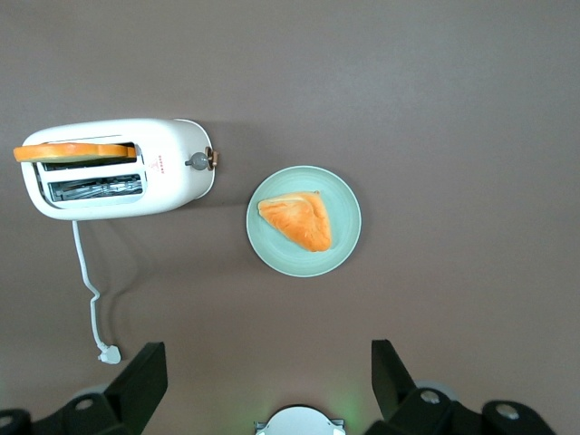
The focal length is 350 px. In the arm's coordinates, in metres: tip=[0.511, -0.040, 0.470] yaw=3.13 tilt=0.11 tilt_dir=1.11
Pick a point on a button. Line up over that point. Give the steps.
Button: pixel (197, 161)
Spot straight below the gripper: (301, 189)
Error right in the picture ≈ -0.136 m
Error up in the picture ≈ 0.059 m
Picture right, in the arm's axes = (cos(yaw), sin(yaw)) = (cos(3.13), sin(3.13)) = (-1.000, 0.012)
Picture up, in the arm's axes = (-sin(yaw), cos(yaw)) = (-0.012, -1.000)
Move = error right * picture right + error up * picture up = -0.136 * (-1.000, 0.012) + 0.059 * (-0.012, -1.000) = (0.135, -0.061) m
Goal = tip + move = (0.511, -0.040) + (0.135, -0.061) = (0.646, -0.101) m
Distance to move = sqrt(0.135^2 + (-0.061)^2) = 0.148 m
Lined up before moving (within 0.02 m)? 0.148 >= 0.02, so no
